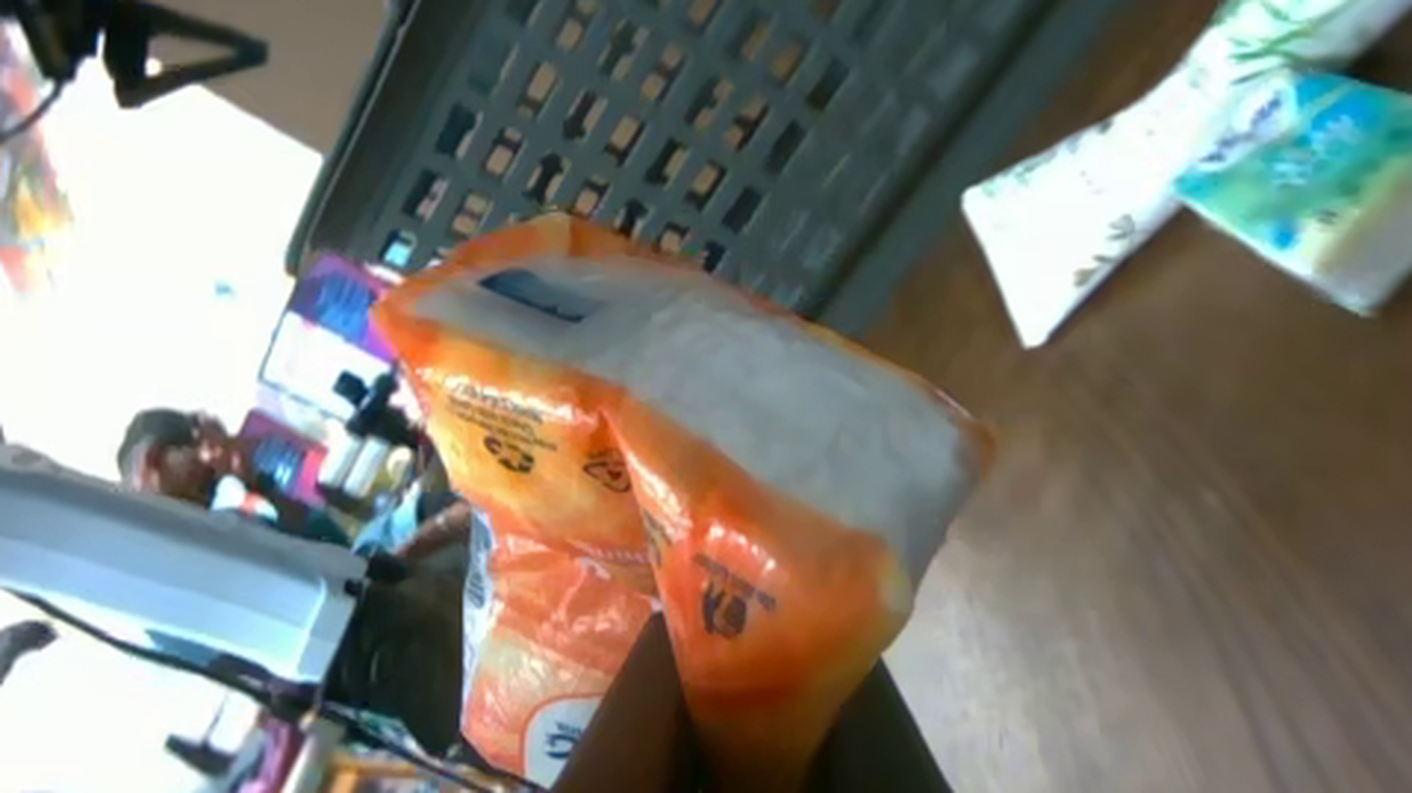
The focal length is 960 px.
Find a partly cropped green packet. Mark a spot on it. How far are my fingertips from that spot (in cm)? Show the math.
Where the fingertips would meet: pixel (735, 663), depth: about 9.5 cm
Partly cropped green packet: pixel (1351, 169), depth: about 24.5 cm
Ahead = object depth - fingertip depth = 24.5 - 9.5 = 15.0 cm
Right of the fingertips: about 15.9 cm
Down from the fingertips: about -7.2 cm
Straight-line distance = sqrt(ahead^2 + right^2 + down^2) = sqrt(15.0^2 + 15.9^2 + (-7.2)^2) = 23.0 cm
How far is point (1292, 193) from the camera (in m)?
0.257
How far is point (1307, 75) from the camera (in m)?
0.280
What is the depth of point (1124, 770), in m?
0.248
